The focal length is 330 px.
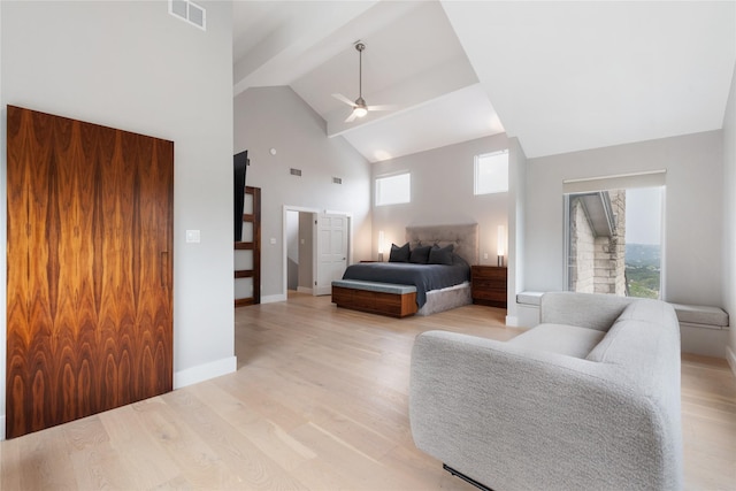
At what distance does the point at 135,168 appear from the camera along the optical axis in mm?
2295

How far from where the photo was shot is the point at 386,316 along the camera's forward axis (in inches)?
200

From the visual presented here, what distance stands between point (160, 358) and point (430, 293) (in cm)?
380

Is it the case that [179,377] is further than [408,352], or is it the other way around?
[408,352]

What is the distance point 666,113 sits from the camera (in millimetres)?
3502

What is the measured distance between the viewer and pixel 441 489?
148 cm

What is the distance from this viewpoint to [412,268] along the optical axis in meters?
5.38

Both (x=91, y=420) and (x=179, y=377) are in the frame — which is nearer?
(x=91, y=420)

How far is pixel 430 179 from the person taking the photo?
7.39 m

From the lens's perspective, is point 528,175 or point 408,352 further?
point 528,175

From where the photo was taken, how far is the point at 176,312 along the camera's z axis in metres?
2.55

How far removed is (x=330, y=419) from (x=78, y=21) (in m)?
2.99

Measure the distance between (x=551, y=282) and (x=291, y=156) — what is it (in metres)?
5.24

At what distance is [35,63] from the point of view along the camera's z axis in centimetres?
197

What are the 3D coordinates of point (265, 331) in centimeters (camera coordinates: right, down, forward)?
(-130, 109, 420)

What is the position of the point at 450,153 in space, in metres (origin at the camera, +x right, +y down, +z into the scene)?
(1.75, -1.96, 7.06)

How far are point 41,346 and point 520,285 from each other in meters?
4.82

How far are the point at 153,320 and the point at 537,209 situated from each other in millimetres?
4737

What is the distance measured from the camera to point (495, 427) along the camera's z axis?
1176mm

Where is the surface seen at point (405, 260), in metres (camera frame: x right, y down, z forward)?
(0.80, 0.32, 7.15)

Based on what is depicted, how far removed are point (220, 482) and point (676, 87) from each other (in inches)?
188

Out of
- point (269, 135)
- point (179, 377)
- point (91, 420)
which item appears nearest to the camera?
point (91, 420)

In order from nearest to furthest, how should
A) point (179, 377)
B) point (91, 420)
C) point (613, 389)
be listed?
1. point (613, 389)
2. point (91, 420)
3. point (179, 377)
